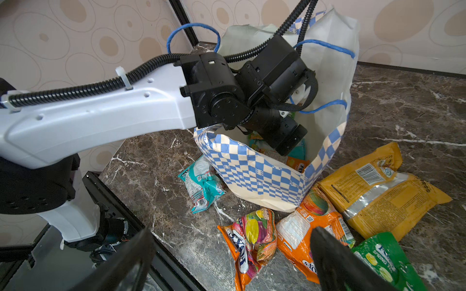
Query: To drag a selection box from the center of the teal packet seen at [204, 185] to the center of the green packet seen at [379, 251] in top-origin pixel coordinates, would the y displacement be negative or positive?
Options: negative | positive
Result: positive
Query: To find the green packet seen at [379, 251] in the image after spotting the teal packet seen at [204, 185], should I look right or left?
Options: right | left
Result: right
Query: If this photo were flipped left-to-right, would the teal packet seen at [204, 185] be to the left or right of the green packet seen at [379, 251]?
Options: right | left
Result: right
